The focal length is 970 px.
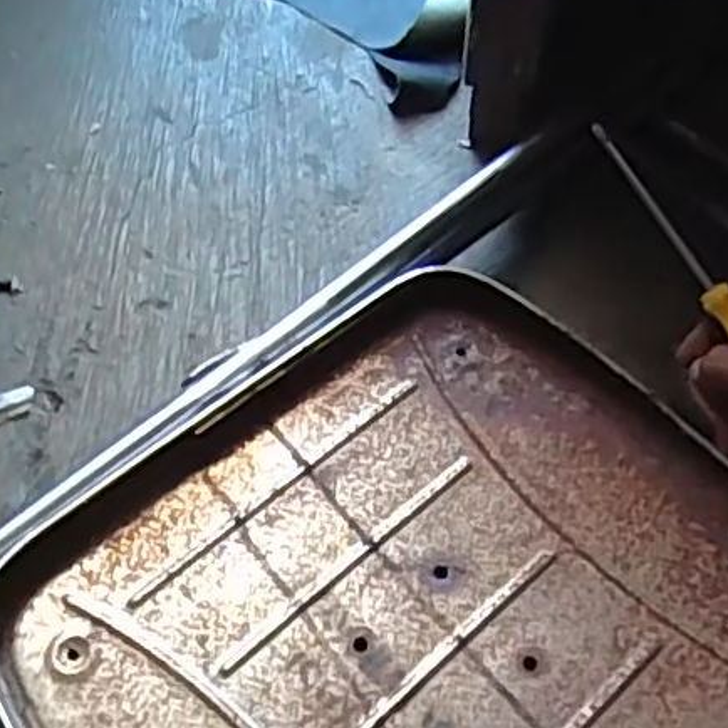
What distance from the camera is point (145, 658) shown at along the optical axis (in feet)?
1.64

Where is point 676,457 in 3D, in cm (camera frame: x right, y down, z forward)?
(18.6, 5.5, 59.1)

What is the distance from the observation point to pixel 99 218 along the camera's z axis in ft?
2.36

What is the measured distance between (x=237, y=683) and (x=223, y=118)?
44.8cm

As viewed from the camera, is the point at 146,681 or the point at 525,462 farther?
the point at 525,462

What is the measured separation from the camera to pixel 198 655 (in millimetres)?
503

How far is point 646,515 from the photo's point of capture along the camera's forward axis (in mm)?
566

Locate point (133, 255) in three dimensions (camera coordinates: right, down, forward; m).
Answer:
(-0.169, -0.079, 0.703)

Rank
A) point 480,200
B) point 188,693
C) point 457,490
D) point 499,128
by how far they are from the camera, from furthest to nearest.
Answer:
point 499,128
point 480,200
point 457,490
point 188,693

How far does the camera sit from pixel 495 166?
65.9 cm

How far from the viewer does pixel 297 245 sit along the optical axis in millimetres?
707

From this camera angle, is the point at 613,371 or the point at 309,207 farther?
the point at 309,207

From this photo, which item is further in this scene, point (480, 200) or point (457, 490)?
point (480, 200)

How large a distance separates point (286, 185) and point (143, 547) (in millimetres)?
315

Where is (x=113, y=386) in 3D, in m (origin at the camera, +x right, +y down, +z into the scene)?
(-0.172, 0.016, 0.661)

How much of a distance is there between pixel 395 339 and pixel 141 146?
278 mm

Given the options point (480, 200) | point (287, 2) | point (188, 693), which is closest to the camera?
point (188, 693)

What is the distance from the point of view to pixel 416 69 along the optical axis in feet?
2.51

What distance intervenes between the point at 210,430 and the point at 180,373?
11.6 cm

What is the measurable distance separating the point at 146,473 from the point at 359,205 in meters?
0.28

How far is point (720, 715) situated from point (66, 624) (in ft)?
1.11

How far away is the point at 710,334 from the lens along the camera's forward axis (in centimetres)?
55.9

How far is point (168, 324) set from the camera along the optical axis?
0.68 meters
